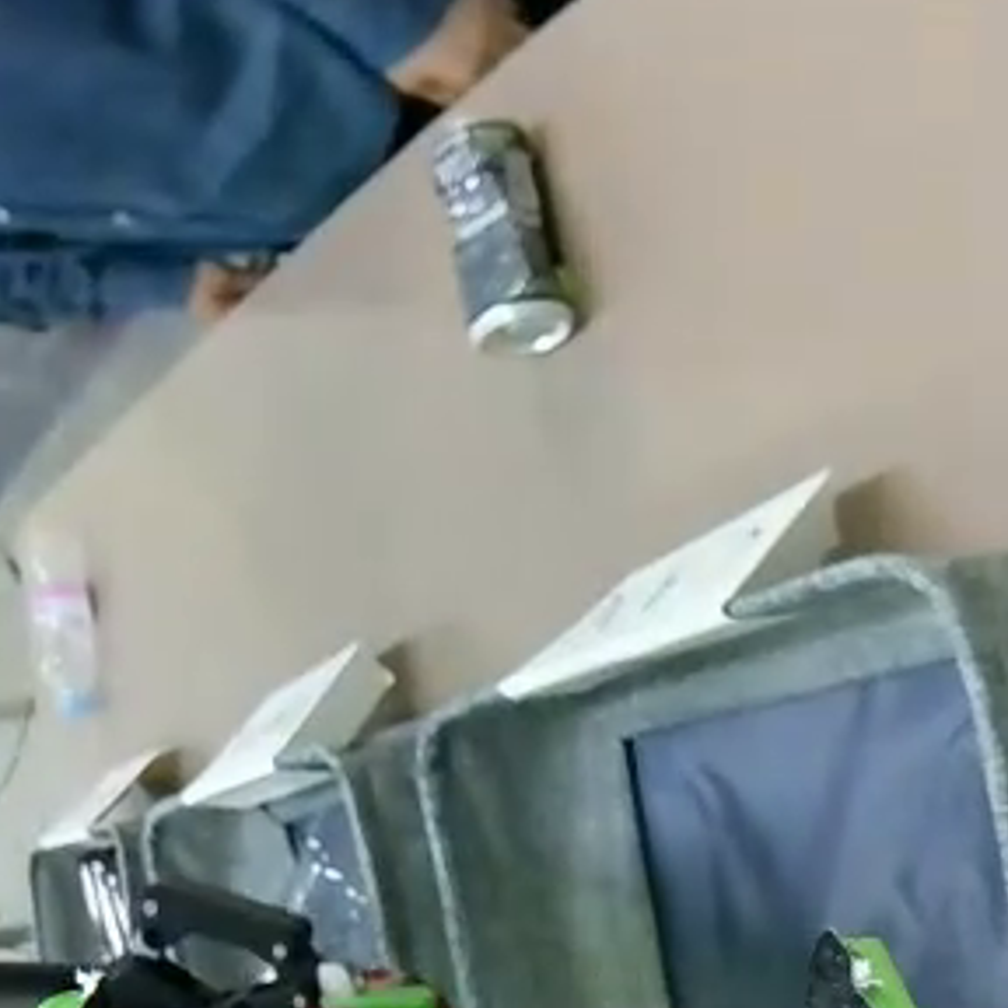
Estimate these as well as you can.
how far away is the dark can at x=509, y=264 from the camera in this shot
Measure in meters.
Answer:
0.583 m
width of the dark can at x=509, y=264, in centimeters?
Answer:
4.7 cm
